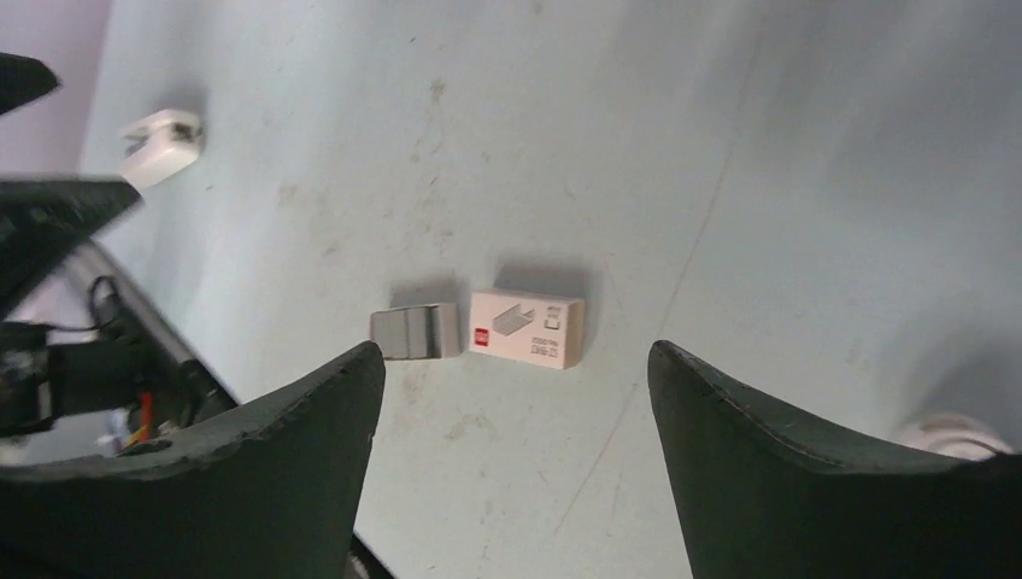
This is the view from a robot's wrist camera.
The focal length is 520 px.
[INFO] camera-nearest of the desk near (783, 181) and the box: desk
[INFO] length (the box) (inches): 2.2
[INFO] the box width estimate (inches): 1.2
